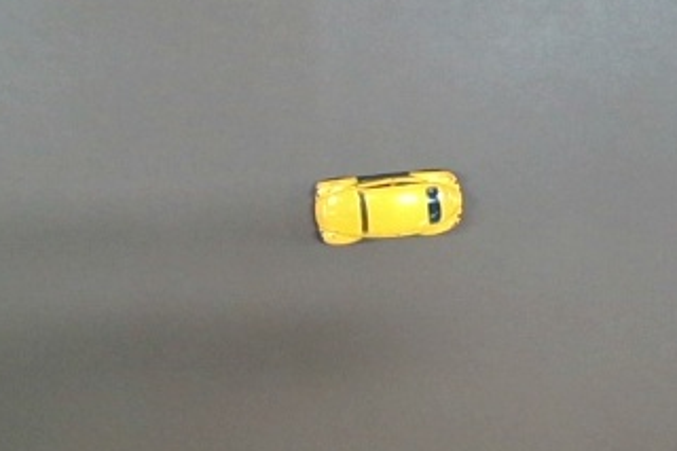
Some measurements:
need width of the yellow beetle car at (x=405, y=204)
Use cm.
Approximately 4.5 centimetres
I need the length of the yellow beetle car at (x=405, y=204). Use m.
Approximately 0.105 metres
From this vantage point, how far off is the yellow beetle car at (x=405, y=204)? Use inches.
Approximately 22.6 inches
